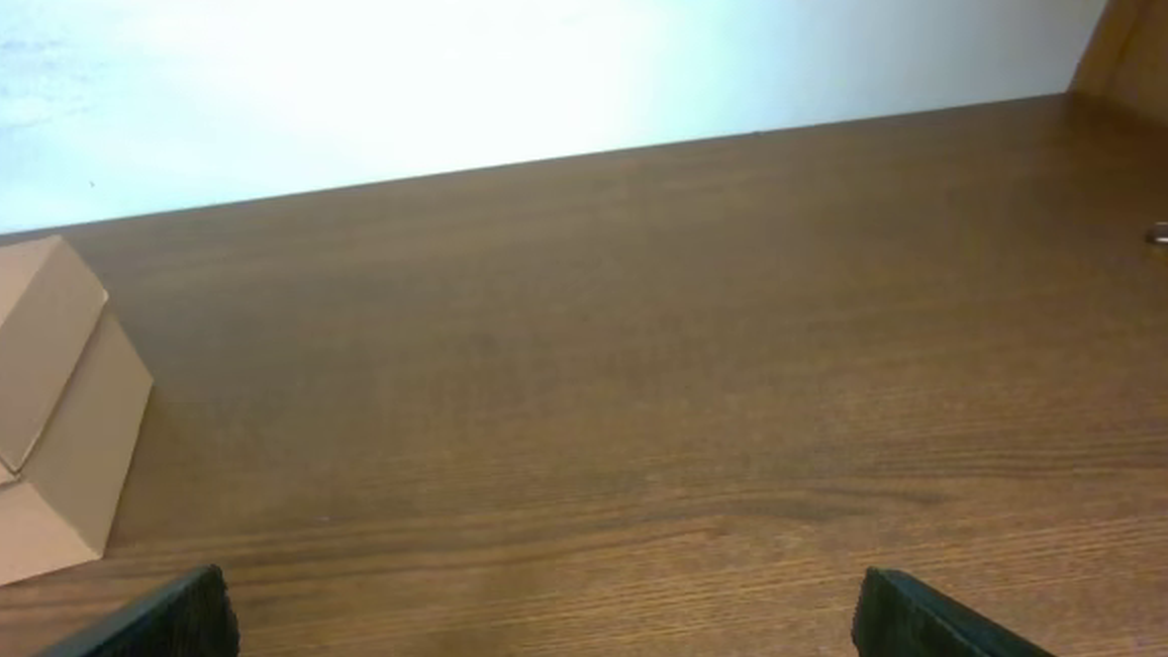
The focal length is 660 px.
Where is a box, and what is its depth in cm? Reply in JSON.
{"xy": [27, 372], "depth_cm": 27.8}
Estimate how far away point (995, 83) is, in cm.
60.6
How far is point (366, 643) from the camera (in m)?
0.255
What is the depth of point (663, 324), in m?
0.395
